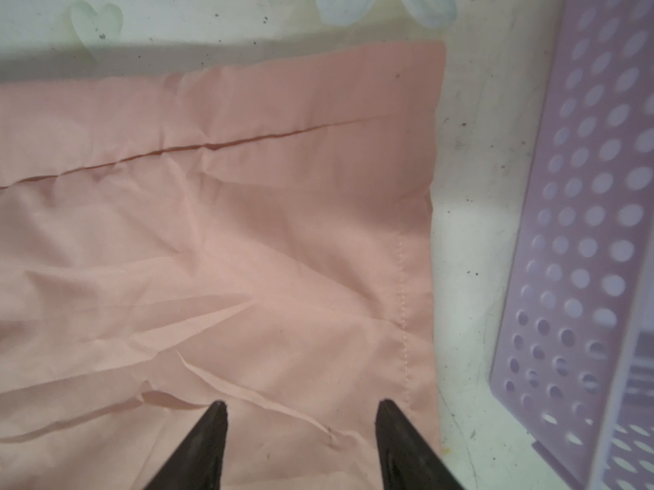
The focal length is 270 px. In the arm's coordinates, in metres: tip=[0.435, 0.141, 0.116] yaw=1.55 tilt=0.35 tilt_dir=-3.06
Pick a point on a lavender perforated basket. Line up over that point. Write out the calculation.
Lavender perforated basket: at (597, 212)
Going straight down, the gripper lands at: (304, 324)
Gap right in the picture ~ 0.142 m
Gap up in the picture ~ 0.066 m
Picture right, in the arm's axes = (cos(yaw), sin(yaw)) = (cos(1.55), sin(1.55)) = (0.021, 1.000)
Picture up, in the arm's axes = (-sin(yaw), cos(yaw)) = (-1.000, 0.021)
Move = gap right * picture right + gap up * picture up = 0.142 * (0.021, 1.000) + 0.066 * (-1.000, 0.021) = (-0.063, 0.143) m
Target = tip + move = (0.435, 0.141) + (-0.063, 0.143) = (0.372, 0.284) m
Distance to move = sqrt((-0.063)**2 + 0.143**2) = 0.156 m
Lined up already (within 0.02 m)? 0.156 >= 0.02, so no
